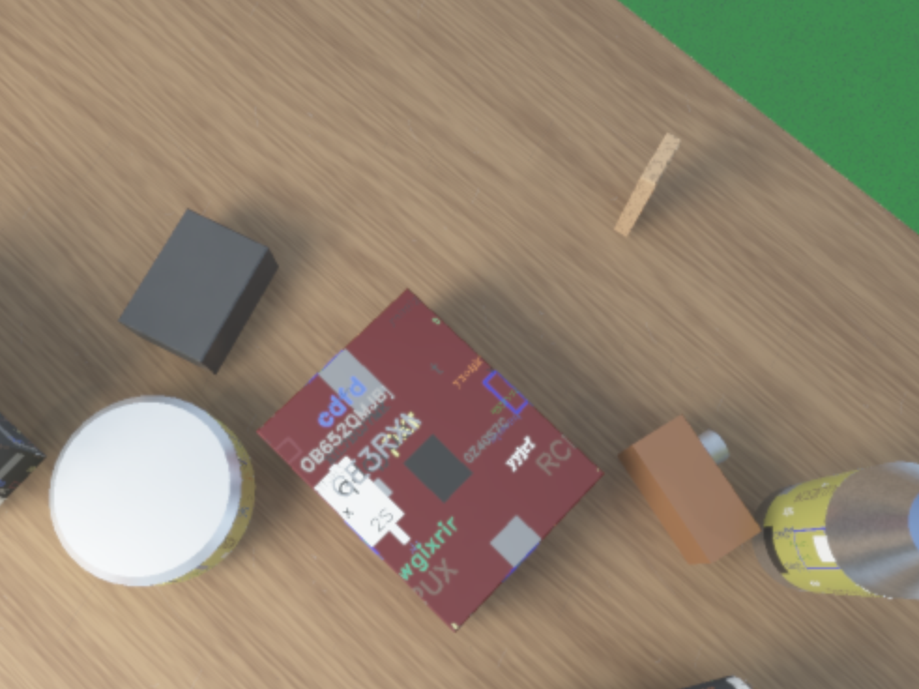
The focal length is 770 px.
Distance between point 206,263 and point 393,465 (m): 0.136
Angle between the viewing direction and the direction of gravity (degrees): 16
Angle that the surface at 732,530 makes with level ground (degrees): 0
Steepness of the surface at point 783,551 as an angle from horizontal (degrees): 90
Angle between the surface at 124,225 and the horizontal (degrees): 0
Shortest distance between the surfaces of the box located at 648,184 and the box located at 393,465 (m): 0.108
